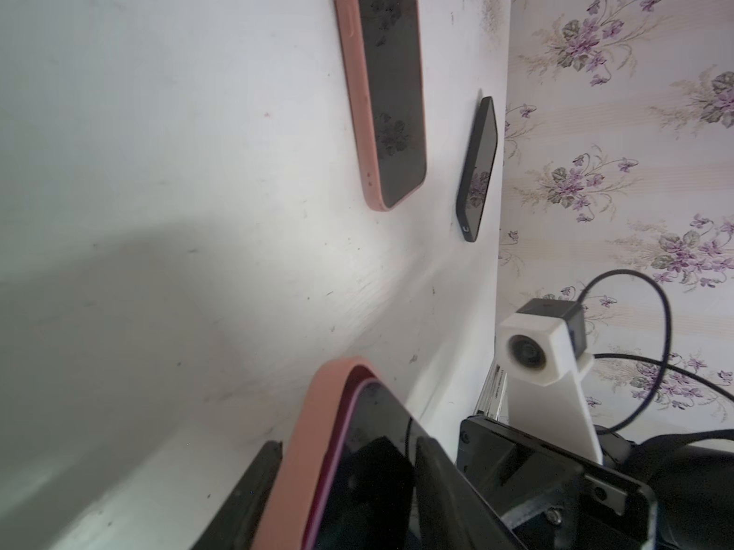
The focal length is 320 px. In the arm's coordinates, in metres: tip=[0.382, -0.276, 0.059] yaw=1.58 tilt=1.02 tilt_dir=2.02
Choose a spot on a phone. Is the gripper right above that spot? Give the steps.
Phone: pixel (376, 462)
Spot straight below the gripper: (353, 456)
Offset right in the image ≈ -0.005 m, after correcting for the viewing angle (in raw pixels, the point is right of the landing spot)
Offset up in the image ≈ 0.005 m
Image right, in the arm's axes = (cos(yaw), sin(yaw)) = (cos(1.58), sin(1.58)) = (-0.009, 1.000)
Image up, in the arm's axes = (-sin(yaw), cos(yaw)) = (-1.000, -0.009)
Move = offset right · image right + offset up · image up = -0.005 · (-0.009, 1.000) + 0.005 · (-1.000, -0.009) = (-0.005, -0.005) m
New position = tip + move = (0.382, -0.276) + (-0.005, -0.005) = (0.377, -0.281) m
Distance to move = √((-0.005)² + (-0.005)²) = 0.007 m
Lined up (within 0.02 m)? 0.007 < 0.02, so yes
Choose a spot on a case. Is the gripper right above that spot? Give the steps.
Case: pixel (299, 462)
Spot straight below the gripper: (353, 456)
Offset right in the image ≈ -0.026 m
Offset up in the image ≈ 0.014 m
Image right, in the arm's axes = (cos(yaw), sin(yaw)) = (cos(1.58), sin(1.58)) = (-0.009, 1.000)
Image up, in the arm's axes = (-sin(yaw), cos(yaw)) = (-1.000, -0.009)
Move = offset right · image right + offset up · image up = -0.026 · (-0.009, 1.000) + 0.014 · (-1.000, -0.009) = (-0.014, -0.026) m
New position = tip + move = (0.382, -0.276) + (-0.014, -0.026) = (0.368, -0.302) m
Distance to move = √((-0.014)² + (-0.026)²) = 0.030 m
Lined up (within 0.02 m)? 0.030 ≥ 0.02, so no
